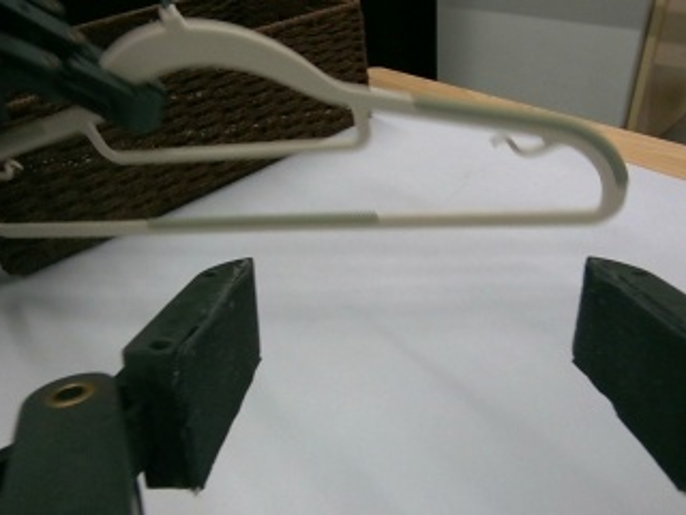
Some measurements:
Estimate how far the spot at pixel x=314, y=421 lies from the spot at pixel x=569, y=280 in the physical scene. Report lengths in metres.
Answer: 0.180 metres
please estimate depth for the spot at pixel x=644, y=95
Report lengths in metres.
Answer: 1.292 metres
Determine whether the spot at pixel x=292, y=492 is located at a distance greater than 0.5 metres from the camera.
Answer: No
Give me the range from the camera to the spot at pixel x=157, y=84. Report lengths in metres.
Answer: 0.237 metres
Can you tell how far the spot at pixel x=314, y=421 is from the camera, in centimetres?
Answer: 24.4 centimetres
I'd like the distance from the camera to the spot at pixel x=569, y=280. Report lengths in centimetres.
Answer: 28.7 centimetres
